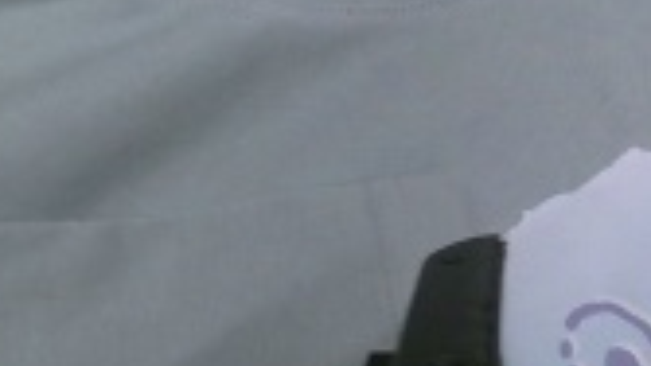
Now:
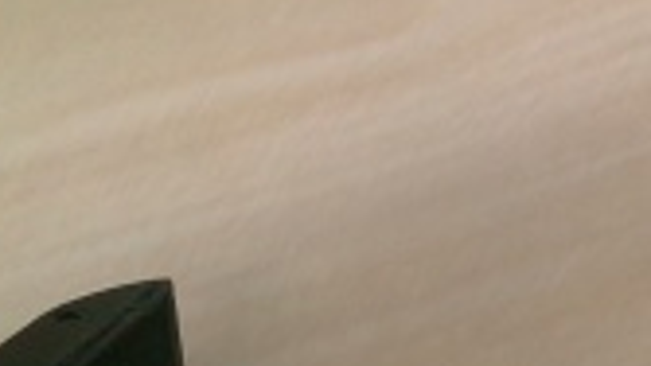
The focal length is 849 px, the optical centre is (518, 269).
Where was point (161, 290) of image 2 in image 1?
on the gripper
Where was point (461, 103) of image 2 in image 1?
out of view
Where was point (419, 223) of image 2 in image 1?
out of view
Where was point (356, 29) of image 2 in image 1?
out of view
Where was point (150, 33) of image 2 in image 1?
out of view
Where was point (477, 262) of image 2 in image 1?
out of view
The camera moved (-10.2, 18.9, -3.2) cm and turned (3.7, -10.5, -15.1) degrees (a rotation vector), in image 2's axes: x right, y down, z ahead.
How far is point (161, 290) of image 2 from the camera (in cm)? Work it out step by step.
Same point in image 1: it moves with the camera, so can't triangulate
Estimated depth: about 8.1 cm
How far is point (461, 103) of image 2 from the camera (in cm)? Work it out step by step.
Same point in image 1: out of view, so can't triangulate
Estimated depth: about 13.0 cm
